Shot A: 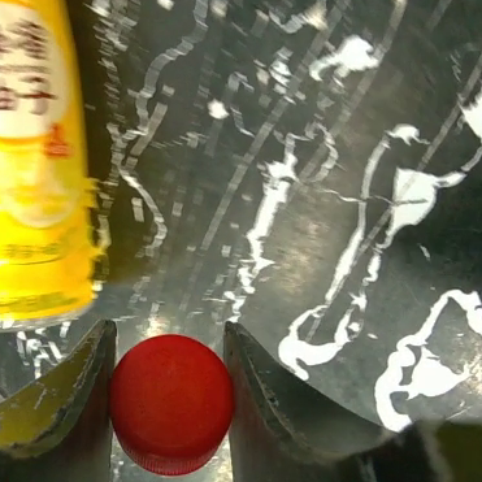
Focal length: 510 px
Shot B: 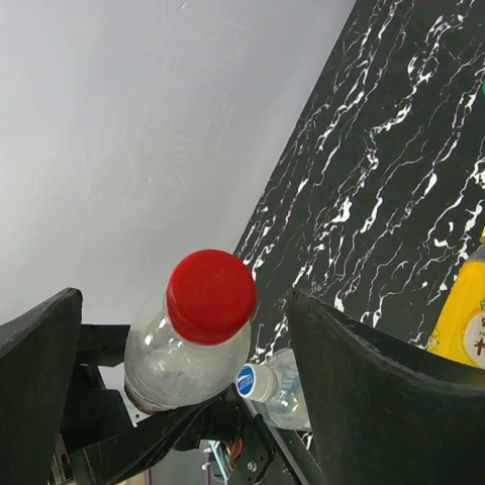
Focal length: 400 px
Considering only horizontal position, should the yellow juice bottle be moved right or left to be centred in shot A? Right
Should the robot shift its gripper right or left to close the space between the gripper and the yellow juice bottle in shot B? Right
